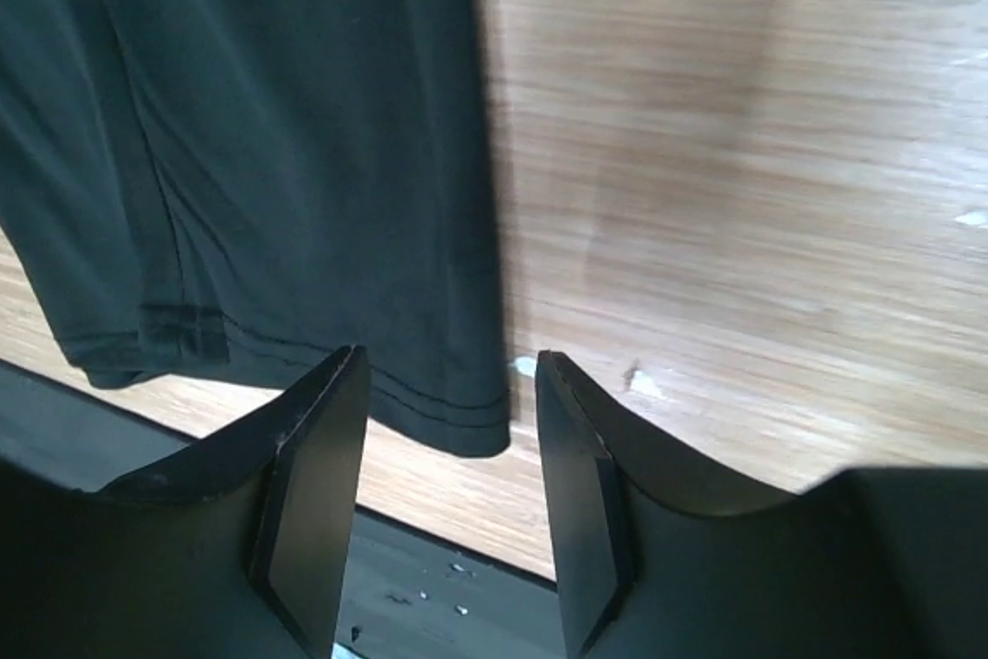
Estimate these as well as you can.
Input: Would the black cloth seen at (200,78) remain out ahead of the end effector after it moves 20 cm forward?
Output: No.
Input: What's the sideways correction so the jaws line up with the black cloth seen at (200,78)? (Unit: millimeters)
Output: 69 mm to the left.
